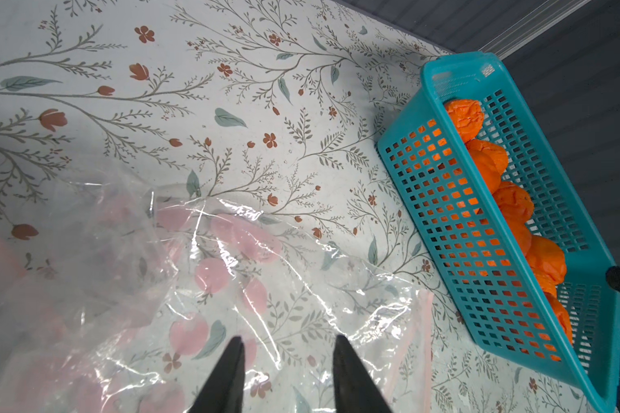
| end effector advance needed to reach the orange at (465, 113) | 13.8 inches |
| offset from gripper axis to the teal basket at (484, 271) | right: 8.3 inches and down: 4.5 inches |
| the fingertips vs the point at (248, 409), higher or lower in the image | higher |
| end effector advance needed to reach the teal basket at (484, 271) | 6.4 inches |
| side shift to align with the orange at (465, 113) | right: 10.4 inches |
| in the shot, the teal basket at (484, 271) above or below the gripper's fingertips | above |
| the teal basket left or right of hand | right |
